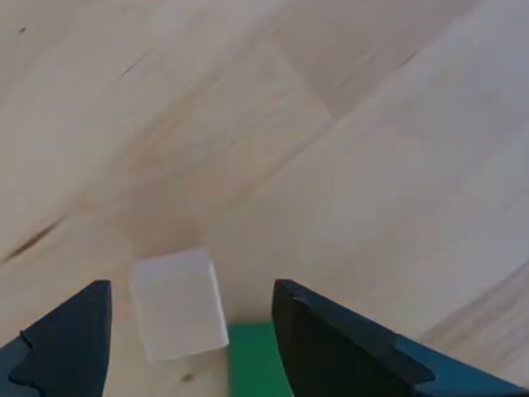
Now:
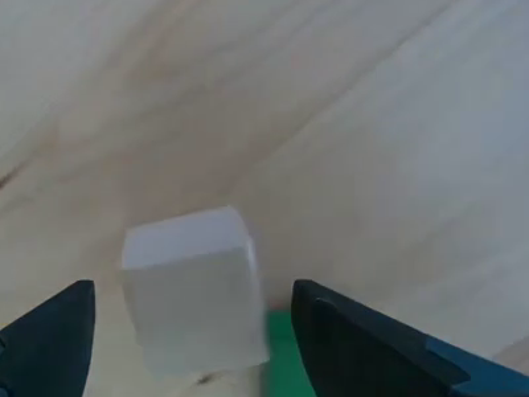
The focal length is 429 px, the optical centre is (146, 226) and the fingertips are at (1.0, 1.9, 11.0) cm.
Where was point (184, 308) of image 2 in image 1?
[169, 311]
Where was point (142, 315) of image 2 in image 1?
[141, 315]
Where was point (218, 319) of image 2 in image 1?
[192, 319]
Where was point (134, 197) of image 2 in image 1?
[136, 241]
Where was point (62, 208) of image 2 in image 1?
[88, 248]
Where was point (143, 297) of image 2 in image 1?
[142, 302]
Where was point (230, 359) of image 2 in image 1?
[201, 343]
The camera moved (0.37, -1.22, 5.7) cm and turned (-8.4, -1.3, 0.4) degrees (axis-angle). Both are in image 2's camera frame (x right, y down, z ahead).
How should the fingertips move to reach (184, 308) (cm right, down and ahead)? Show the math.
Same point in image 1: (169, 311)
Lens distortion: small
With the camera's turn undone = (169, 311) rotated by (8.4, 1.3, -0.4) degrees = (179, 247)
Disparity in y = 247 - 308 = -61 px
Pixels from centre = 247 - 226 = 21 px
Depth = (focal length * move down - pixels from centre * move ahead) / disparity = (429 * (-1.22) - 21 * 5.7) / (-61) = (-523.38 - 119.7) / (-61) = -643.08 / (-61) = 10.5 cm
Right of the camera = (x - centre x) * depth / focal length = (184 - 146) * 10.5 / 429 = 0.9 cm
Down from the camera = (y - centre y) * depth / focal length = (308 - 226) * 10.5 / 429 = 2.0 cm
Offset = (right, down, depth) - fingertips = (0.9, 2.0, 10.5) - (1.0, 1.9, 11.0) = (-0.1, 0.1, -0.5) cm
Would closing now pinch that exact spot? yes
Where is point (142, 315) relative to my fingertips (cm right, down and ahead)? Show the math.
Same point in image 1: (141, 315)
Lens distortion: small
With the camera's turn undone = (141, 315) rotated by (8.4, 1.3, -0.4) degrees = (151, 251)
Disparity in y = 251 - 315 = -64 px
Pixels from centre = 251 - 226 = 25 px
Depth = (focal length * move down - pixels from centre * move ahead) / disparity = (429 * (-1.22) - 25 * 5.7) / (-64) = (-523.38 - 142.5) / (-64) = -665.88 / (-64) = 10.4 cm
Right of the camera = (x - centre x) * depth / focal length = (142 - 146) * 10.4 / 429 = -0.1 cm
Down from the camera = (y - centre y) * depth / focal length = (315 - 226) * 10.4 / 429 = 2.2 cm
Offset = (right, down, depth) - fingertips = (-0.1, 2.2, 10.4) - (1.0, 1.9, 11.0) = (-1.1, 0.3, -0.6) cm
Would closing now pinch that exact spot? yes
